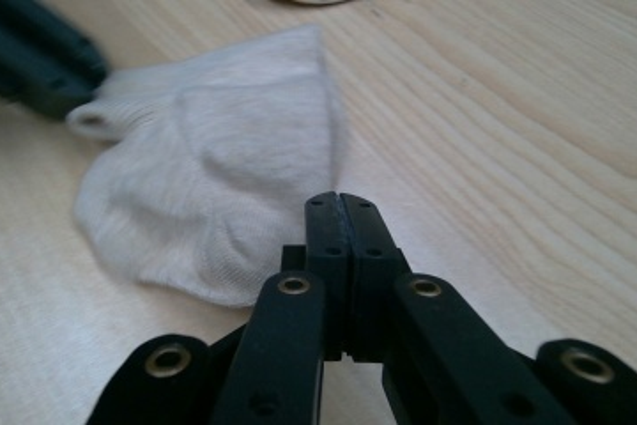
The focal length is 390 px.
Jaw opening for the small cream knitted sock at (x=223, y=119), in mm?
76 mm
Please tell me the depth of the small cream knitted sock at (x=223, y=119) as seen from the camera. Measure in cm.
10.7 cm
